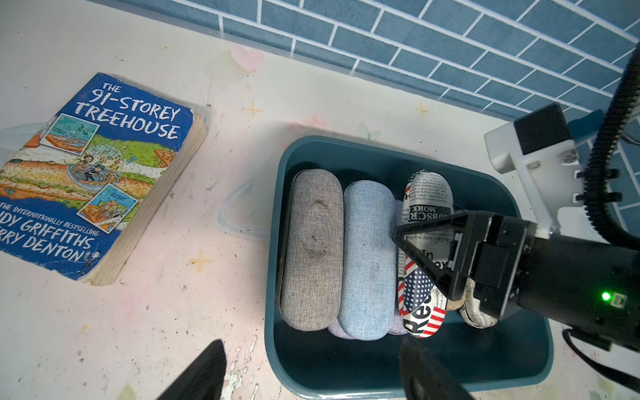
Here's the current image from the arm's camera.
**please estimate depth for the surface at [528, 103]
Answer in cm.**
50.6

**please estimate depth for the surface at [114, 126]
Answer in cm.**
25.1

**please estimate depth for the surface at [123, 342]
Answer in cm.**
22.1

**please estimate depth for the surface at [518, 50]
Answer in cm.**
39.8

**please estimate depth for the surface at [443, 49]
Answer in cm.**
40.1

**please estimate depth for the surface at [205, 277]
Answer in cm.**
25.6

